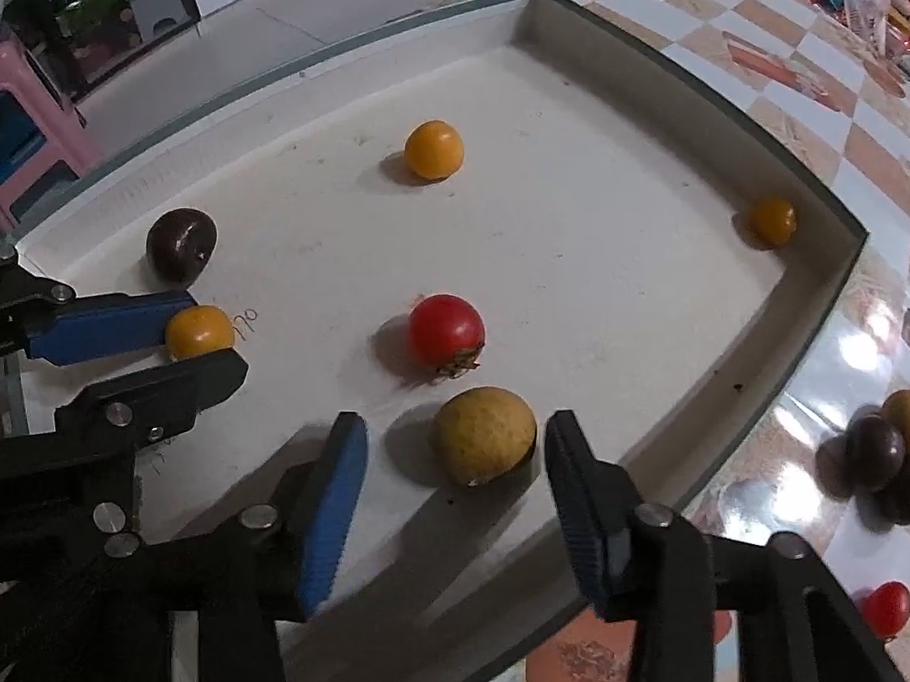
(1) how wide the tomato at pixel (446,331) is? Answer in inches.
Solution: Probably around 0.9 in.
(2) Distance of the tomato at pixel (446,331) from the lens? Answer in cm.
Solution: Close to 12.9 cm.
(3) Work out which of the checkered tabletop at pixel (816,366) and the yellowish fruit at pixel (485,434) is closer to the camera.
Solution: The closer one is the yellowish fruit.
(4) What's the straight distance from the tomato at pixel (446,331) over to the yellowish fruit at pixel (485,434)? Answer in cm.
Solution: 3.2 cm
